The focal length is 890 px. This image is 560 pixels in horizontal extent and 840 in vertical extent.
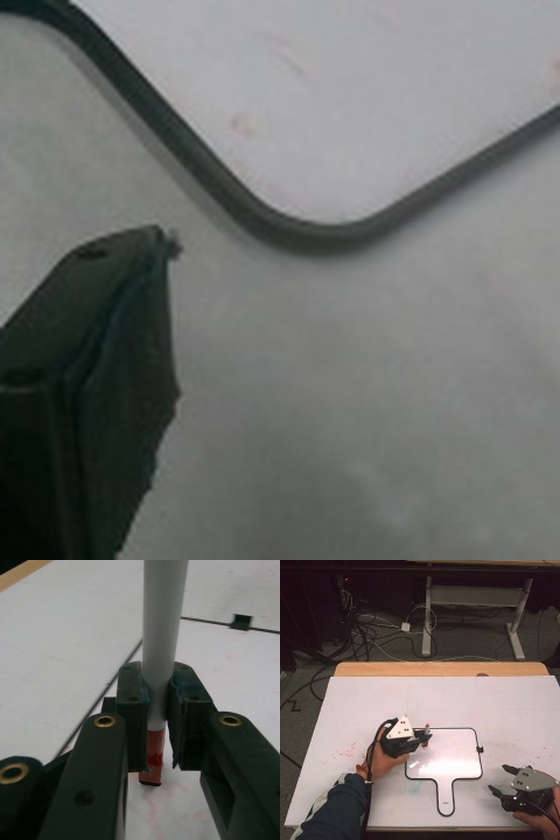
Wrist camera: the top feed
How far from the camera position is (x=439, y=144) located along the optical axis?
0.548ft

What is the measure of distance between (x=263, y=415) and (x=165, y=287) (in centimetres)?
4.3

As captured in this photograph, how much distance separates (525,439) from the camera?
142mm

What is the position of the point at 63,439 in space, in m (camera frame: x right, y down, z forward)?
(-0.016, 0.012, 0.070)

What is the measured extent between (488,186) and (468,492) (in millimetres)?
62

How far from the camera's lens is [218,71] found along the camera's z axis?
0.545ft

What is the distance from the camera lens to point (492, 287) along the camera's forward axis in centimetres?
15.6

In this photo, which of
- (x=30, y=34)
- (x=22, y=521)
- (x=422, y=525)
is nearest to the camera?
(x=22, y=521)

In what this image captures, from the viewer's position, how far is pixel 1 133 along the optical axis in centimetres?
15.4

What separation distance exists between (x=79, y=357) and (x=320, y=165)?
0.092 metres

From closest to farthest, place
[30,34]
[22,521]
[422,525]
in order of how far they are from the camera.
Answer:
[22,521]
[422,525]
[30,34]

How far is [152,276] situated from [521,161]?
10.4cm

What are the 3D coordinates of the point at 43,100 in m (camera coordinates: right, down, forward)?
(-0.041, -0.032, 0.159)

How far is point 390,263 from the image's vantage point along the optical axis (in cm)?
15.5

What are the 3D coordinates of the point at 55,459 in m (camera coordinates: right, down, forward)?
(-0.017, 0.014, 0.069)

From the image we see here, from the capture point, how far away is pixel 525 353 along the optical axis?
0.494 ft

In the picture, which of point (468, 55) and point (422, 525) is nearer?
point (422, 525)

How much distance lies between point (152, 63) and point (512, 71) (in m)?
0.074

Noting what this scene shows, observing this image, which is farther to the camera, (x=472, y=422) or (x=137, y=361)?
(x=472, y=422)

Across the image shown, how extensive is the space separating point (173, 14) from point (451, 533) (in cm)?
10.7

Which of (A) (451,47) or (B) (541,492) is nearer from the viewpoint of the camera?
(B) (541,492)

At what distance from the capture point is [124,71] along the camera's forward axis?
16.2 cm

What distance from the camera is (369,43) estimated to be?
17.8 cm
